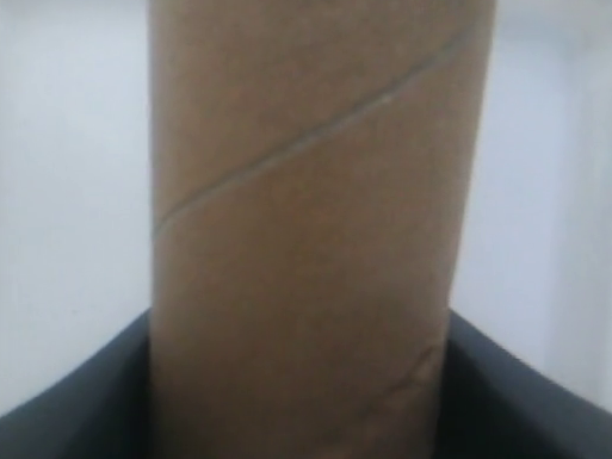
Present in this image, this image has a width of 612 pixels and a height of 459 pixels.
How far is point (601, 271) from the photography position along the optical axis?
0.573 ft

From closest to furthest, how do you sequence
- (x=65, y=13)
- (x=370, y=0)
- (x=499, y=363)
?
(x=370, y=0)
(x=499, y=363)
(x=65, y=13)

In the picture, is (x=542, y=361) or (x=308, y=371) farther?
(x=542, y=361)

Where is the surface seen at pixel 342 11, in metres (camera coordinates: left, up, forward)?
(-0.005, 0.027, 0.072)

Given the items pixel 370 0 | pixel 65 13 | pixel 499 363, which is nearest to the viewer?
pixel 370 0

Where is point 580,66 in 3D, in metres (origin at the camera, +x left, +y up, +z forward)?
(-0.079, 0.047, 0.172)

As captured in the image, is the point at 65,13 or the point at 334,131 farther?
the point at 65,13

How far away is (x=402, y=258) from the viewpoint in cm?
8.3

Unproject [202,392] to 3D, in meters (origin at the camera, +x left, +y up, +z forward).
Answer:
(0.015, -0.024, 0.086)

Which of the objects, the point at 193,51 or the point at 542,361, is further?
the point at 542,361

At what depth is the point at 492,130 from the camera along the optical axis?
0.569ft

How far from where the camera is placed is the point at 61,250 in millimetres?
169

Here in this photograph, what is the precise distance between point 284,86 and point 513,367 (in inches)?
2.18

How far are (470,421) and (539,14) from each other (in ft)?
0.42

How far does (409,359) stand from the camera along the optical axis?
8.8 cm

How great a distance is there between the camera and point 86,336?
17.0 cm

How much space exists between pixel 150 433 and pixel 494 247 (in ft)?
0.37

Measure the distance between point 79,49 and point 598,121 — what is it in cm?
15.1

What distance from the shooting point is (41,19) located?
167mm

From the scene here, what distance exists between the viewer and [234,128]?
0.08m

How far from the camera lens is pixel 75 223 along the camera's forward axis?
16.9cm

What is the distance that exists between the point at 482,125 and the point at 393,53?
0.344 ft

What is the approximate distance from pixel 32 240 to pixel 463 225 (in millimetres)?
124
